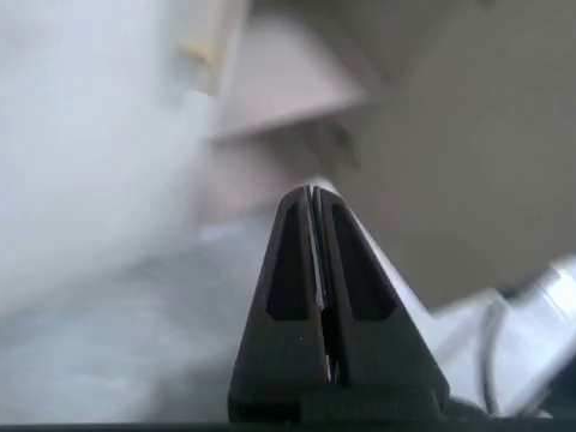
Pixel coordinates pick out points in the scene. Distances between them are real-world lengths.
[request] Measure the straight-line distance from the spot at (x=147, y=256) to the spot at (x=527, y=138).
[reply] 0.653 m
[request] Measure the straight-line distance from the spot at (x=105, y=267) to the spot at (x=559, y=323).
[reply] 1.196 m
[request] Measure the straight-line distance from the spot at (x=40, y=87) to the spot at (x=504, y=370).
[reply] 1.108 m
[request] The spot at (x=39, y=138) or the spot at (x=559, y=323): which one is nearer the camera?
[reply] The spot at (x=39, y=138)
[request] What depth does the camera see the spot at (x=527, y=138) at?
[reply] 0.566 m
